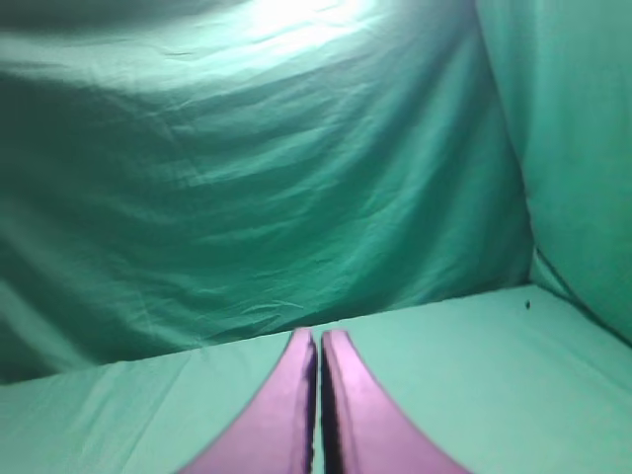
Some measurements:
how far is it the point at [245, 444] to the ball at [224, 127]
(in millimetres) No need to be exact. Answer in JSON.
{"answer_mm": null}

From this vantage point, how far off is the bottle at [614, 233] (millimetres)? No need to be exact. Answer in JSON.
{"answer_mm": null}

